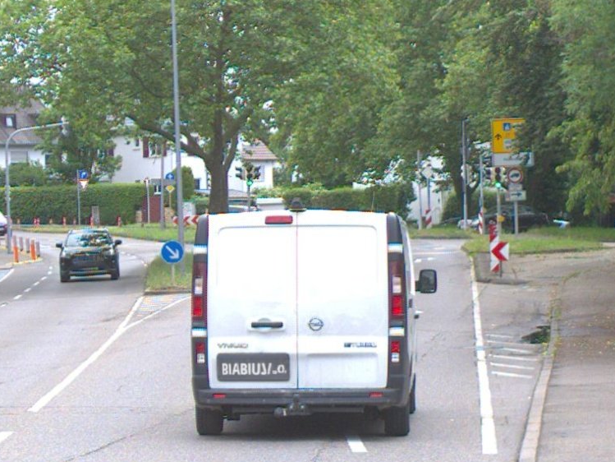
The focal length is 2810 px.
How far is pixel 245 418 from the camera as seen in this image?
23.6m

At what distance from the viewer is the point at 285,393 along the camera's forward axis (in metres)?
22.9

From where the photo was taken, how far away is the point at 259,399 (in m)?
22.9

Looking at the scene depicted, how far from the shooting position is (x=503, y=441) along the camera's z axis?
23.7m
